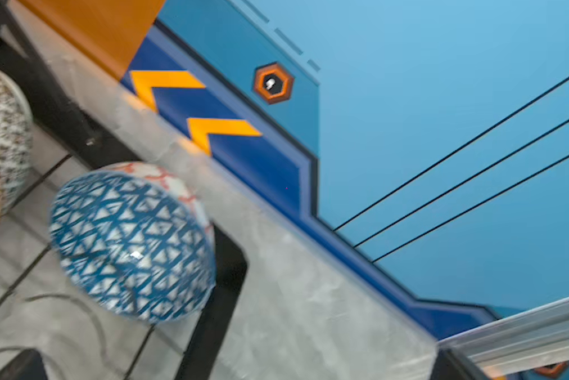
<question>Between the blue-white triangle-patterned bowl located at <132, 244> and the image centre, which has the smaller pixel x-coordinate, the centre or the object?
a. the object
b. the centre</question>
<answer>a.</answer>
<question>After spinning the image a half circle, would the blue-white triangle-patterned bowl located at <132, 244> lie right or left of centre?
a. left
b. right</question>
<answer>b.</answer>
